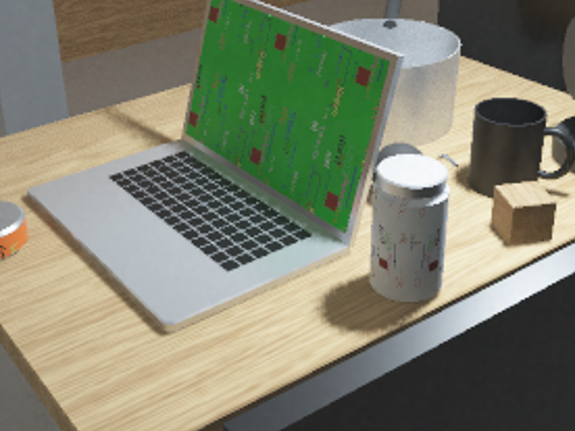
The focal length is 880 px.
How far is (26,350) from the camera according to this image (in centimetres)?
81.2

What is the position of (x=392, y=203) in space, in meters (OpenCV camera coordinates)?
(0.096, -0.012, 0.815)

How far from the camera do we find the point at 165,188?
105.0 centimetres

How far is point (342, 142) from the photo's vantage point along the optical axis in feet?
3.08

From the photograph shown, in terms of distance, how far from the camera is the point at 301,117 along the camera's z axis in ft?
3.23

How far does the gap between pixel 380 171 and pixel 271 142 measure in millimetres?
231

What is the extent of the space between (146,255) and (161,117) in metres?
0.38

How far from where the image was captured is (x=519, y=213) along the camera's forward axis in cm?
94.0

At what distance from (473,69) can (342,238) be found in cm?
56.9

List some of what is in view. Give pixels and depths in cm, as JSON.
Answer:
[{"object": "mug", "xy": [511, 144], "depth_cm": 100.6}, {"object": "cube", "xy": [523, 213], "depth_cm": 94.1}, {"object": "jar", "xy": [409, 227], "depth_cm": 82.1}]

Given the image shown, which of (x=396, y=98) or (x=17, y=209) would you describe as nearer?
(x=17, y=209)

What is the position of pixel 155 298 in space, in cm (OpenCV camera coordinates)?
(-12.9, 8.1, 86.1)

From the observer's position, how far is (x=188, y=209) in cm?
100.9

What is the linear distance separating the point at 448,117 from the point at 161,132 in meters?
0.39

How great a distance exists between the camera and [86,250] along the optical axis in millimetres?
941

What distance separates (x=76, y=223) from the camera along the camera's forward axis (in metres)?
0.98
